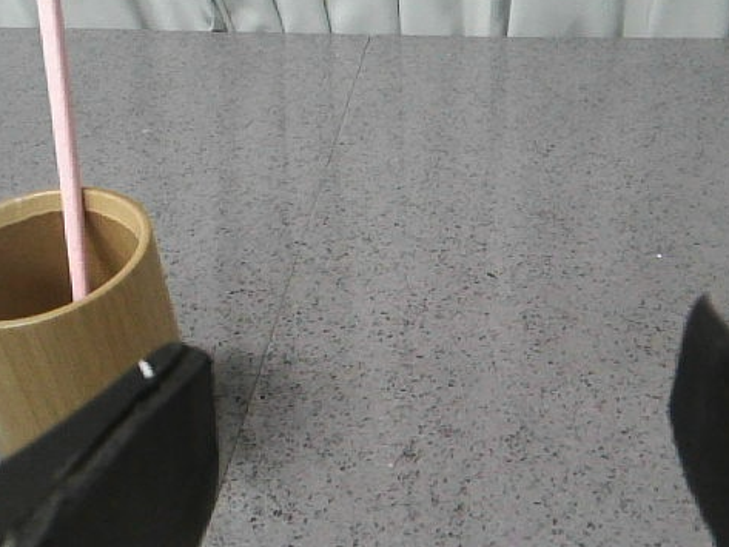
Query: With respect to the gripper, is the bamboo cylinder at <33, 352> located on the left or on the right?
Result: Left
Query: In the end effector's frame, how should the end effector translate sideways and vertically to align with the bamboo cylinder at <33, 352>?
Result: Left by 13.8 cm and down by 7.5 cm
